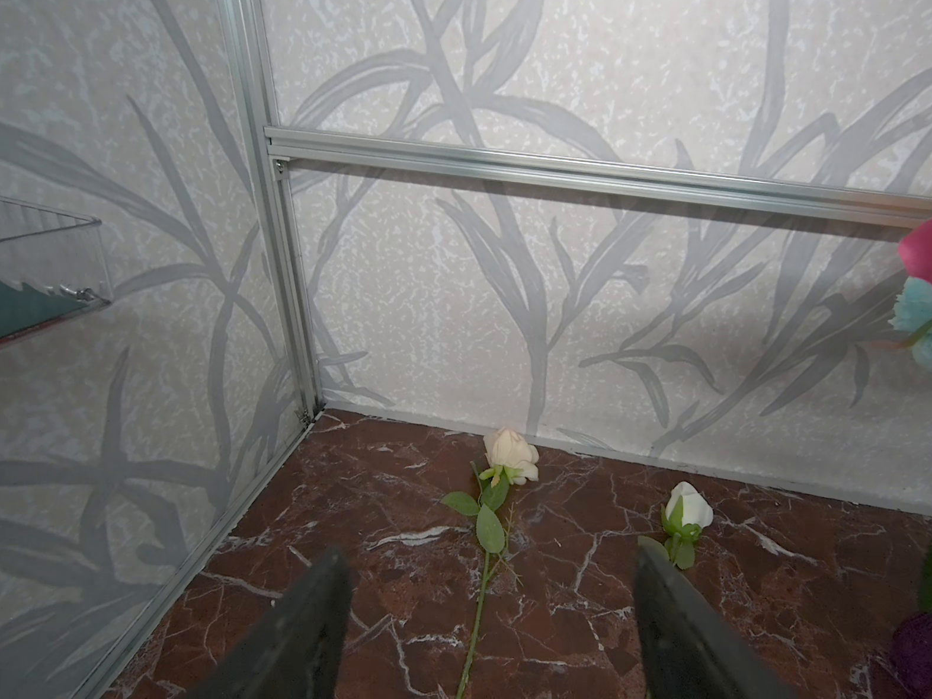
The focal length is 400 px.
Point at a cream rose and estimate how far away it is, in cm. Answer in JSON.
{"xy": [513, 455], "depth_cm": 55.6}
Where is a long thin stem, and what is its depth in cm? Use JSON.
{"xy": [486, 574], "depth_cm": 45.6}
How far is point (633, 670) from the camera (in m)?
0.39
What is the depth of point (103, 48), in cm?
34.4
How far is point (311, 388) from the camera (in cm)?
68.6
